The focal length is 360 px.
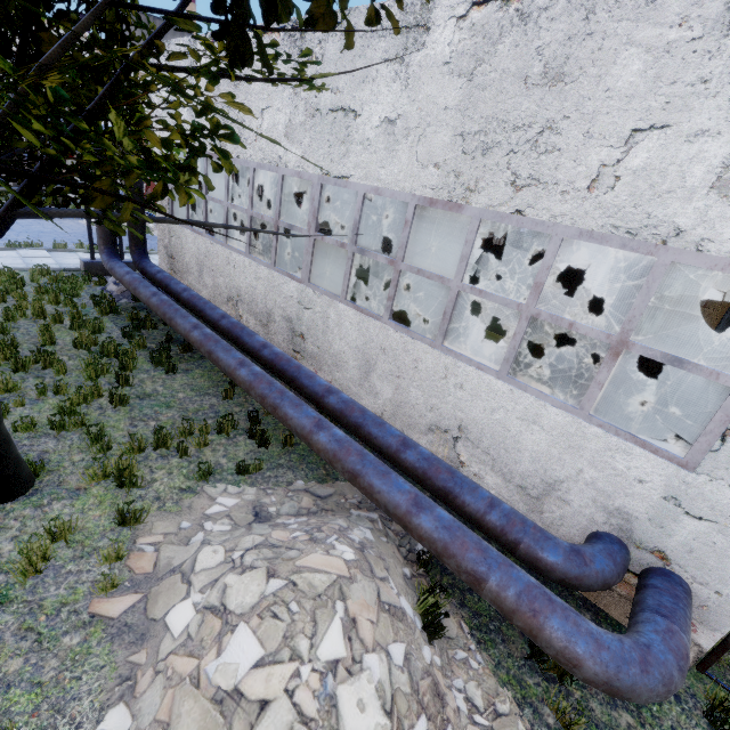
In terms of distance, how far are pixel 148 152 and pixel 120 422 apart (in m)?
5.86

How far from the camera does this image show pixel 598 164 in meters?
4.68

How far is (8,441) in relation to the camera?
205 inches

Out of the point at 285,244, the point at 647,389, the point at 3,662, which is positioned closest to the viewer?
the point at 3,662

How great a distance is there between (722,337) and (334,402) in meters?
21.3

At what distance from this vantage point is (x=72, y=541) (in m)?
5.05

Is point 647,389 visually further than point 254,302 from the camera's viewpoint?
Yes

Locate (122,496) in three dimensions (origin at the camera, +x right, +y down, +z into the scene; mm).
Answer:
(-3873, 2105, 5832)

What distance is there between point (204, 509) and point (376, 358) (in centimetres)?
427

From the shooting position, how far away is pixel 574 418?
5457mm

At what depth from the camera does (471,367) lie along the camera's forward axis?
6.43m

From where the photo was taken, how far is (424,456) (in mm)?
6199

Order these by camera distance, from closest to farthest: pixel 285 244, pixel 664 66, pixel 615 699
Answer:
pixel 664 66
pixel 615 699
pixel 285 244

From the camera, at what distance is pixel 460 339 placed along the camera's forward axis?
7723 millimetres

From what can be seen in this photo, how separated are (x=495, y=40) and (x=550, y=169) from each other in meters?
2.05

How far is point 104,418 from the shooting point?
24.2ft

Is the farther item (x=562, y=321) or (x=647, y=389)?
(x=647, y=389)

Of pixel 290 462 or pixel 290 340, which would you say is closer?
pixel 290 462

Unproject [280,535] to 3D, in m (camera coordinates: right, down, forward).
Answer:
(-1.17, 2.35, 5.02)

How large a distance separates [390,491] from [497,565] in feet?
5.44

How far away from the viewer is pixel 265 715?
328cm

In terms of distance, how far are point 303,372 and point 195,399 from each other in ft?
8.95

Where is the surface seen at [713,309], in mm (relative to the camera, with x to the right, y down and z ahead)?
(22092, -3507, 23141)
